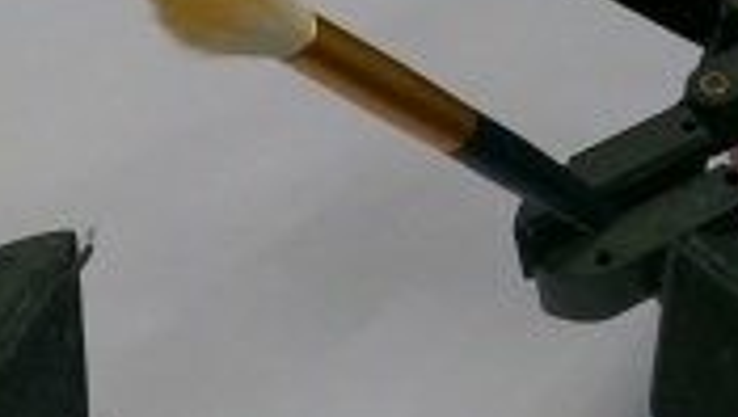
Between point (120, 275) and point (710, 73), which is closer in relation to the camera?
point (710, 73)

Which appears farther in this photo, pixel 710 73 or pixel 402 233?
pixel 402 233

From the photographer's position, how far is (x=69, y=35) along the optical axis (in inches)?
13.18

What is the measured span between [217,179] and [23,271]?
0.216 metres

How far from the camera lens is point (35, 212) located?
0.868ft

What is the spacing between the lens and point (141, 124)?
311mm

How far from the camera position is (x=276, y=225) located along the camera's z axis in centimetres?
29.4

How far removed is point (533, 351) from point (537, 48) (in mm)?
193

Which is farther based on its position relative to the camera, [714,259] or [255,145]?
[255,145]

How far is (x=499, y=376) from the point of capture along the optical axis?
276 millimetres

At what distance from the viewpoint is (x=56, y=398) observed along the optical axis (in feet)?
0.291

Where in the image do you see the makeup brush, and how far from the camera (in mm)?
(339, 77), 108 mm

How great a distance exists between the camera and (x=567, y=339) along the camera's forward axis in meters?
0.298

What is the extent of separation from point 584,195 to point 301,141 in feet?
0.596

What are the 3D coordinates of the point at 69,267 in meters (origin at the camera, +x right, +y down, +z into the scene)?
(-0.031, 0.006, 0.091)

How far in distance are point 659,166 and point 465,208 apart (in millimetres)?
157

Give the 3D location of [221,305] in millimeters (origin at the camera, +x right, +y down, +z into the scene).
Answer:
(-43, 28, 261)

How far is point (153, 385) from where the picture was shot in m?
0.233
